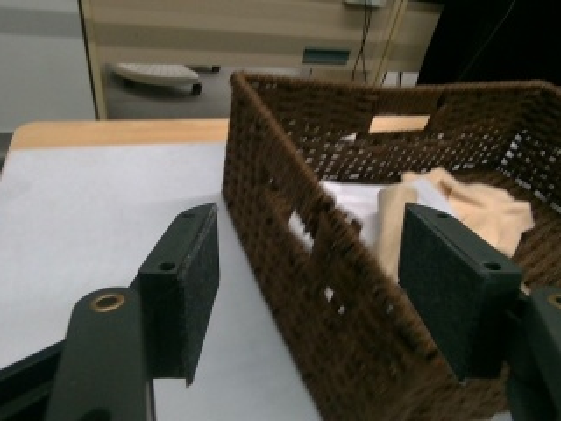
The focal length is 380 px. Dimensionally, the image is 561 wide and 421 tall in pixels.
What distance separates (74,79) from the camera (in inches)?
51.99

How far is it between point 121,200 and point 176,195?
50 mm

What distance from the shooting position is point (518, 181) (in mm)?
490

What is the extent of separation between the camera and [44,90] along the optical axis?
4.303ft

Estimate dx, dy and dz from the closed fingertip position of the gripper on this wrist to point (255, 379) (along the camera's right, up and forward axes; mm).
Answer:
(-23, -100, 128)

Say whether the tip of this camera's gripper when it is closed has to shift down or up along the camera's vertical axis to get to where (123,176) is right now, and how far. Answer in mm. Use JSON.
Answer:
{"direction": "up", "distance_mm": 42}

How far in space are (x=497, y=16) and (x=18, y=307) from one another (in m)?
1.67

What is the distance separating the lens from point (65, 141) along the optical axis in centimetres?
43.6

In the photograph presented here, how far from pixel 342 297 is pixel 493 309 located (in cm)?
12.4

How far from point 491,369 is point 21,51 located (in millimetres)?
1542

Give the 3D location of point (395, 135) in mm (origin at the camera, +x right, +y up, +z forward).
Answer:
(124, 81, 416)

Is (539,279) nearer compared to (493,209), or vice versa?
(539,279)

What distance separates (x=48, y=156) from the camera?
0.38 meters

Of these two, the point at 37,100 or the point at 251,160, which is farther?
the point at 37,100

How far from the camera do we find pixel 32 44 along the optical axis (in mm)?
1208

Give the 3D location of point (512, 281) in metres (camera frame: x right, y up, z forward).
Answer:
(0.042, -0.013, 0.070)

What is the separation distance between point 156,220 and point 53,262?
88 mm

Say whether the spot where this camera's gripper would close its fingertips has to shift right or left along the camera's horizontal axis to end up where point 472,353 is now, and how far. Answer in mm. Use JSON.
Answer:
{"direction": "right", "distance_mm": 30}

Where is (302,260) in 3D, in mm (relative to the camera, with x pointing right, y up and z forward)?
(13, -30, 231)

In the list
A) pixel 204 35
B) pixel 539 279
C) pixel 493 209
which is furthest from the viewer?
pixel 204 35

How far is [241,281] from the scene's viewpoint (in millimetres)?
302

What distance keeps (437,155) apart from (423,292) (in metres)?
0.40

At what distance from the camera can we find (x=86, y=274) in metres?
0.28

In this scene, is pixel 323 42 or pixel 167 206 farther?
pixel 323 42

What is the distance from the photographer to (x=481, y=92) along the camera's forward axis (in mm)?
425

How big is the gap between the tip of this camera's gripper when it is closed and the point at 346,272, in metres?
0.08

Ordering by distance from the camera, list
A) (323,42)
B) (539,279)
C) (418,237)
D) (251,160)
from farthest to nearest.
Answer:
(323,42) → (539,279) → (251,160) → (418,237)
